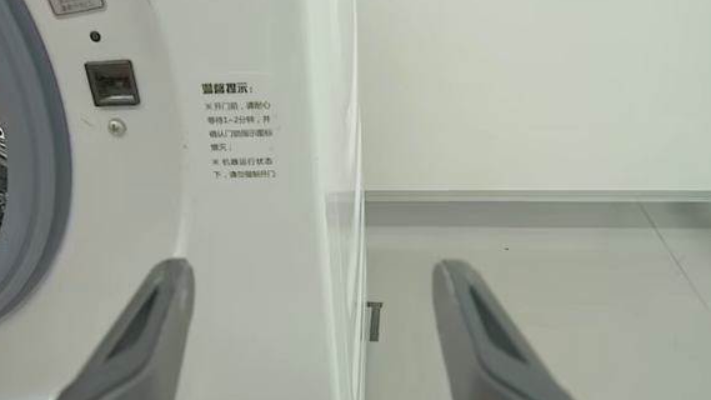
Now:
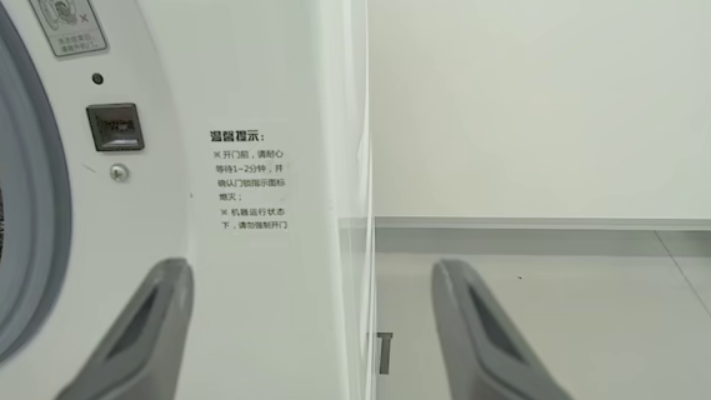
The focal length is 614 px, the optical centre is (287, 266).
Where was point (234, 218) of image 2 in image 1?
[225, 167]
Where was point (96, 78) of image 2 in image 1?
[94, 35]
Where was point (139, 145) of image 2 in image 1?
[135, 100]
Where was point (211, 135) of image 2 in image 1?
[203, 88]
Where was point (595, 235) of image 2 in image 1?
[581, 208]
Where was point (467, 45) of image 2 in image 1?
[455, 19]
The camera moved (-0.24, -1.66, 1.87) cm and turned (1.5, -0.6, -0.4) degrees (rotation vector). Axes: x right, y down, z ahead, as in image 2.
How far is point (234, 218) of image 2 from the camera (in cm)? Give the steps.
In image 1: (225, 167)
Lens distortion: small
Without the rotation = (225, 167) rotated by (-1.5, 0.6, 0.4) degrees = (232, 183)
Disparity in y = 183 − 218 = -35 px
Pixels from centre = 183 − 266 = -83 px
Depth = (focal length × move down − pixels from centre × move ahead) ÷ disparity = (614 × (-1.66) − (-83) × 1.87) ÷ (-35) = (-1019.24 − (-155.21)) ÷ (-35) = -864.03 ÷ (-35) = 24.7 cm
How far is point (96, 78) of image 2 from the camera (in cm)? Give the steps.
In image 1: (94, 35)
Lens distortion: small
Without the rotation = (94, 35) rotated by (-1.5, 0.6, 0.4) degrees = (104, 53)
Disparity in y = 53 − 78 = -25 px
Pixels from centre = 53 − 266 = -213 px
Depth = (focal length × move down − pixels from centre × move ahead) ÷ disparity = (614 × (-1.66) − (-213) × 1.87) ÷ (-25) = (-1019.24 − (-398.31)) ÷ (-25) = -620.93 ÷ (-25) = 24.8 cm
